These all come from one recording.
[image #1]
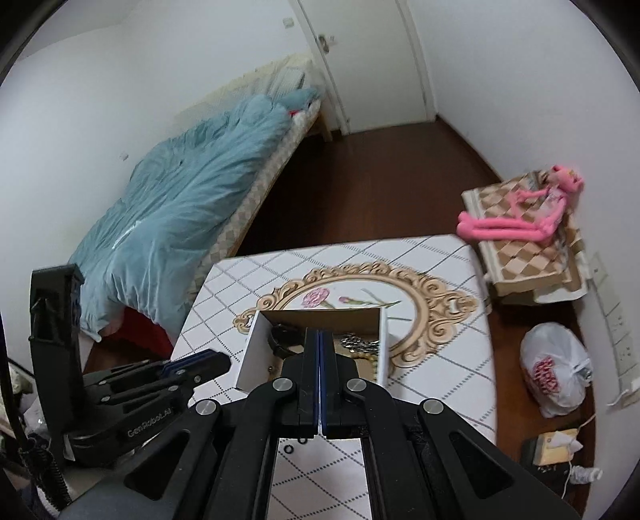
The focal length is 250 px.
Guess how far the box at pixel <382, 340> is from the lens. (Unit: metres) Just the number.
0.256
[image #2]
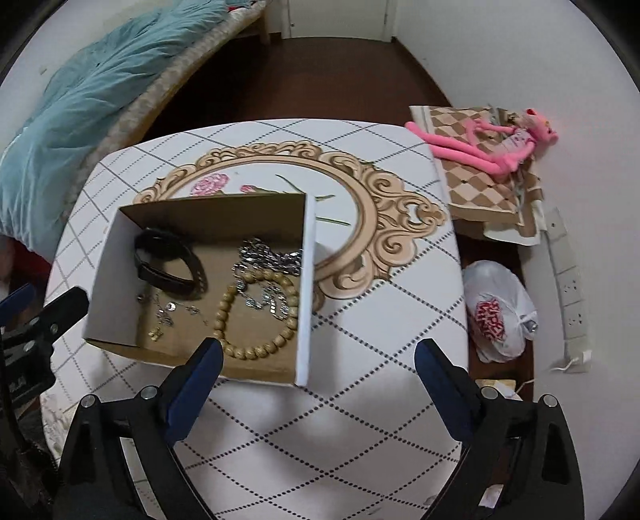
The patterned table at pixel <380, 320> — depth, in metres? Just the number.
0.199
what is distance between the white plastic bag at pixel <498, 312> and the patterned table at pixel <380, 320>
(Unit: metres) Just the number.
0.449
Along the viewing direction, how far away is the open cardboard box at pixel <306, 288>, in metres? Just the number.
0.135
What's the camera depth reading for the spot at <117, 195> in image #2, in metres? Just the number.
0.254
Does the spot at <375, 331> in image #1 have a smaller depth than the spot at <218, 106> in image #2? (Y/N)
Y
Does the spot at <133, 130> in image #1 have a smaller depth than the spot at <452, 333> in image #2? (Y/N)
N
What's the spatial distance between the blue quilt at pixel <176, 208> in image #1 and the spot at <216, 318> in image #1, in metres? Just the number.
0.334
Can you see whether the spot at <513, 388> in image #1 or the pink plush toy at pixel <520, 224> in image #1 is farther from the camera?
pink plush toy at pixel <520, 224> in image #1
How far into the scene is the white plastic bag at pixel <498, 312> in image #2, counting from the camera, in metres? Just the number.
0.455
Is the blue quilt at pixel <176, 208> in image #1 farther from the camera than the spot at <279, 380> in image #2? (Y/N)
Y
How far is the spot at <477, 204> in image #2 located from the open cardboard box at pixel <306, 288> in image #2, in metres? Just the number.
0.576
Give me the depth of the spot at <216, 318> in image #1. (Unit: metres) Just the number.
0.463
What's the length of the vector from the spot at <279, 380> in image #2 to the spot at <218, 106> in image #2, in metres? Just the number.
1.340
